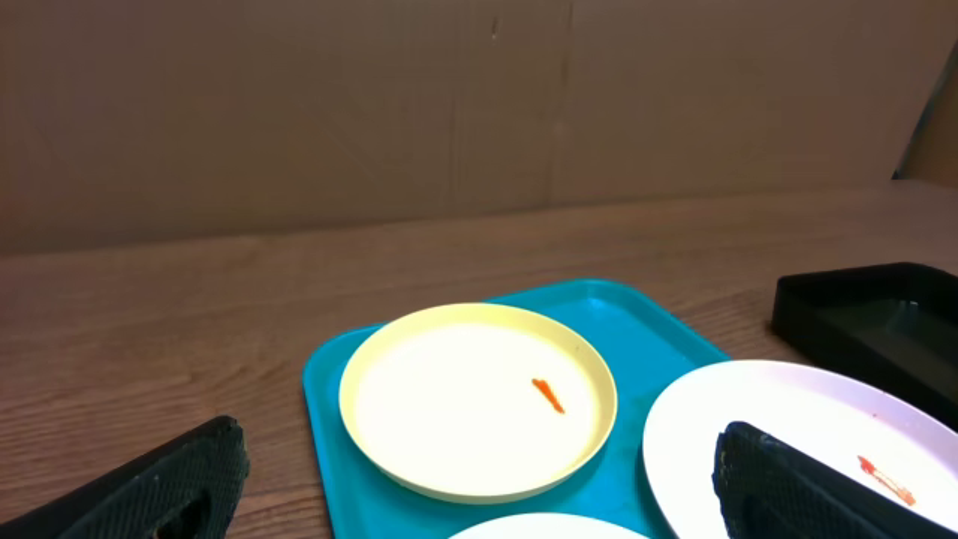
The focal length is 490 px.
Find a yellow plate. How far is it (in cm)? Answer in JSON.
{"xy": [478, 397], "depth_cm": 34.2}
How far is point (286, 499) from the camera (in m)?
0.27
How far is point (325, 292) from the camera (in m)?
0.47
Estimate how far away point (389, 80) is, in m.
0.54
